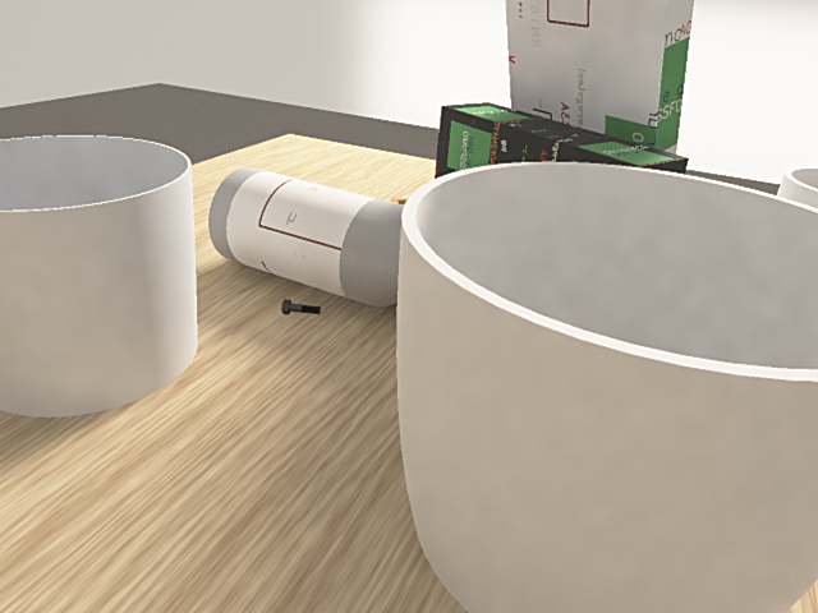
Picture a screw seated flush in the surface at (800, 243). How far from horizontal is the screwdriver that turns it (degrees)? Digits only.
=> 0
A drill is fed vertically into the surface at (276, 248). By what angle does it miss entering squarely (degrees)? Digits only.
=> 90
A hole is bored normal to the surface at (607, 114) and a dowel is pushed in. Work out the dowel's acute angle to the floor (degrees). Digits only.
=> 15
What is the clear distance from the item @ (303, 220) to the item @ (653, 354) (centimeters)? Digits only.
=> 6
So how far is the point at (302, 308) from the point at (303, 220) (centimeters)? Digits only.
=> 5
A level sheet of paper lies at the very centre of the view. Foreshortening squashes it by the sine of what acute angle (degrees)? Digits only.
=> 28
